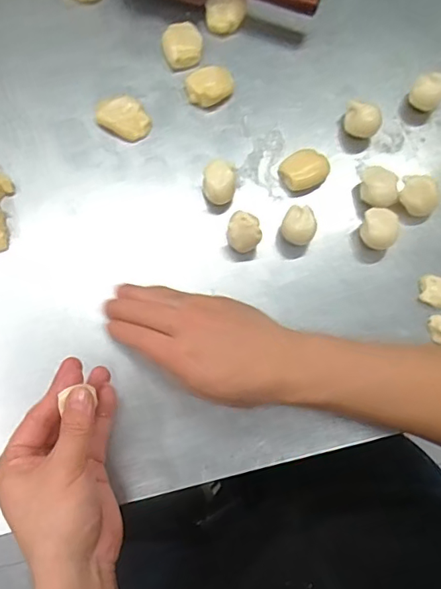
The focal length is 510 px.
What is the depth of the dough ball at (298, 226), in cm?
46.2
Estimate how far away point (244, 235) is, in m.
0.449
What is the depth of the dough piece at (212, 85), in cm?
49.5
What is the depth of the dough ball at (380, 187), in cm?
47.3
